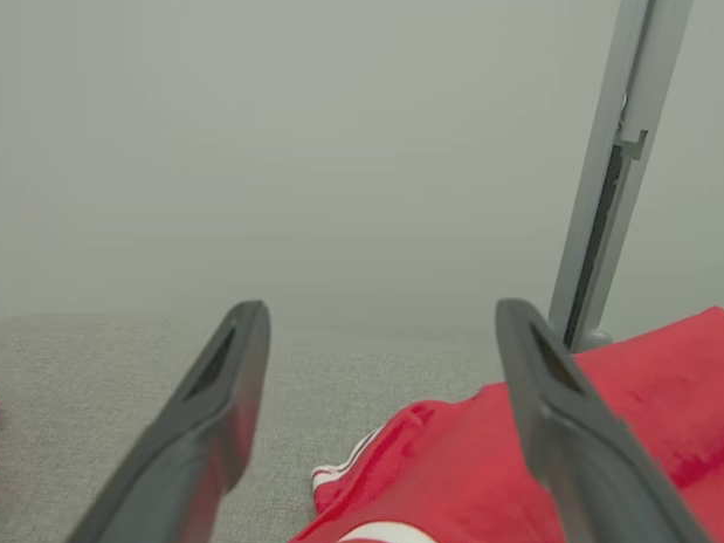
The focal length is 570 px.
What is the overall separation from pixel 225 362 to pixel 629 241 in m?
0.720

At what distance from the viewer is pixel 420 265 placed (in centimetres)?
75.2

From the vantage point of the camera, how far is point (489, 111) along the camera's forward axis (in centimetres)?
67.1

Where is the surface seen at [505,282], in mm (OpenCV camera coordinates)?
(195, 14, 749)

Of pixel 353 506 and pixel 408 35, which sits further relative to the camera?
pixel 408 35

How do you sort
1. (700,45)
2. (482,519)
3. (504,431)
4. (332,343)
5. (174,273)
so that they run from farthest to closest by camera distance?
(174,273) > (700,45) > (332,343) > (504,431) > (482,519)

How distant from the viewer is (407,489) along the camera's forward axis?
0.683 ft

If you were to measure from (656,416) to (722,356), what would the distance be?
0.092 metres

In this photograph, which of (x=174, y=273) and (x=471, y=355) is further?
(x=174, y=273)

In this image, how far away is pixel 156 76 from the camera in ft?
2.265

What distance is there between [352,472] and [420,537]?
10.5cm

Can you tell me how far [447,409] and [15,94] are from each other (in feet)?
2.235

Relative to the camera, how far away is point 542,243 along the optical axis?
72.7cm

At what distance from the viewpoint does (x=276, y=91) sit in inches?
26.97

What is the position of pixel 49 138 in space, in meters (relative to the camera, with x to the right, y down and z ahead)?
(-0.384, -0.165, 0.731)

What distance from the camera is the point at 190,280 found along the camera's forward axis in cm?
79.1

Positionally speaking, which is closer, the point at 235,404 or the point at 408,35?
the point at 235,404

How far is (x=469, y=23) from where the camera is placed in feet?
2.092

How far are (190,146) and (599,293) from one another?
1.827 feet

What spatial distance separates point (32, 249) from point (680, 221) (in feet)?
2.784

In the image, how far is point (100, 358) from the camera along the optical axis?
394mm

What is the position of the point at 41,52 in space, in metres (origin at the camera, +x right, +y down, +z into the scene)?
(-0.374, -0.259, 0.690)

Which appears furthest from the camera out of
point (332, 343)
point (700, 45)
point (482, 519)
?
point (700, 45)
